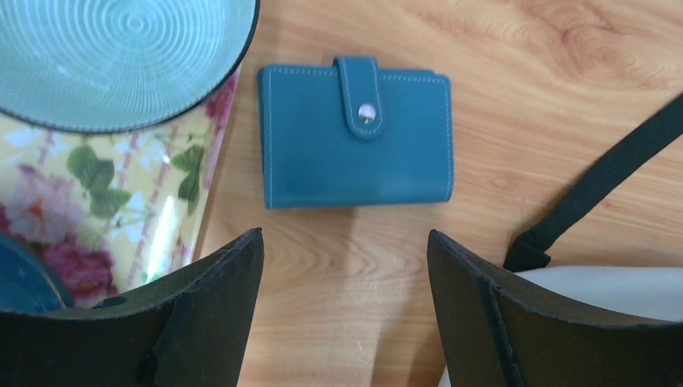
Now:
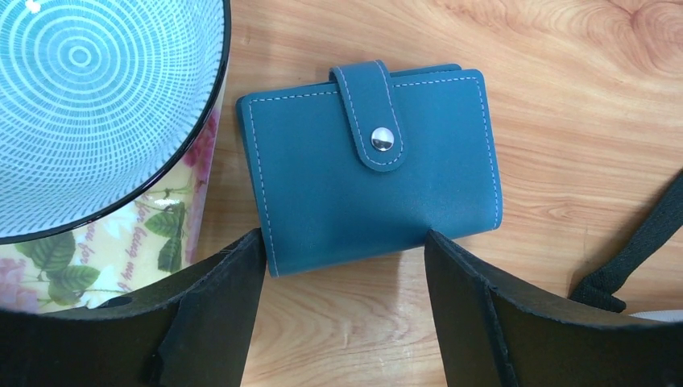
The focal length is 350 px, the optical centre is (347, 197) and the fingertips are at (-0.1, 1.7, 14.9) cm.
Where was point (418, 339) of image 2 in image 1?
[384, 276]
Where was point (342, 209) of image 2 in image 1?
[328, 163]
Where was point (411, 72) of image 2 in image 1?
[396, 70]
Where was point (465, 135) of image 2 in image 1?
[431, 123]
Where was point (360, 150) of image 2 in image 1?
[349, 119]
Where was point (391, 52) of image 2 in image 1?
[374, 44]
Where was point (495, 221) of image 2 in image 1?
[447, 193]
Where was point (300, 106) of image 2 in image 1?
[307, 80]
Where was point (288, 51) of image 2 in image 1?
[292, 36]
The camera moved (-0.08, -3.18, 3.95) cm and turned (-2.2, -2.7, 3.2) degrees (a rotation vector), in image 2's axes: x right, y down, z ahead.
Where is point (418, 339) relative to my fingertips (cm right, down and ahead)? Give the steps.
Match in image 1: (384, 276)
Lens distortion: small
With the camera's turn undone = (384, 276) rotated by (2.2, 2.7, -3.2) degrees = (404, 260)
Parallax in y = 260 - 339 = -79 px
Pixels from centre = 260 - 197 = 63 px
Depth = (focal length * move down - pixels from centre * move ahead) / parallax = (350 * (-3.18) - 63 * 3.95) / (-79) = (-1113 - 248.85) / (-79) = -1361.85 / (-79) = 17.2 cm
Right of the camera = (x - centre x) * depth / focal length = (418 - 347) * 17.2 / 350 = 3.5 cm
Down from the camera = (y - centre y) * depth / focal length = (339 - 197) * 17.2 / 350 = 7.0 cm
Offset = (right, down, depth) - fingertips = (3.5, 7.0, 17.2) - (-0.1, 1.7, 14.9) = (3.6, 5.3, 2.3) cm
If I closed now, would that point be between the fingertips? no
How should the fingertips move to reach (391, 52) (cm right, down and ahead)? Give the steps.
Match in image 1: (374, 44)
Lens distortion: small
With the camera's turn undone = (374, 44) rotated by (2.2, 2.7, -3.2) degrees = (382, 25)
Parallax in y = 25 - 52 = -27 px
Pixels from centre = 25 - 197 = -172 px
Depth = (focal length * move down - pixels from centre * move ahead) / parallax = (350 * (-3.18) - (-172) * 3.95) / (-27) = (-1113 - (-679.4)) / (-27) = -433.6 / (-27) = 16.1 cm
Right of the camera = (x - centre x) * depth / focal length = (391 - 347) * 16.1 / 350 = 2.0 cm
Down from the camera = (y - centre y) * depth / focal length = (52 - 197) * 16.1 / 350 = -6.7 cm
Offset = (right, down, depth) - fingertips = (2.0, -6.7, 16.1) - (-0.1, 1.7, 14.9) = (2.1, -8.4, 1.2) cm
If I closed now, would that point be between the fingertips? no
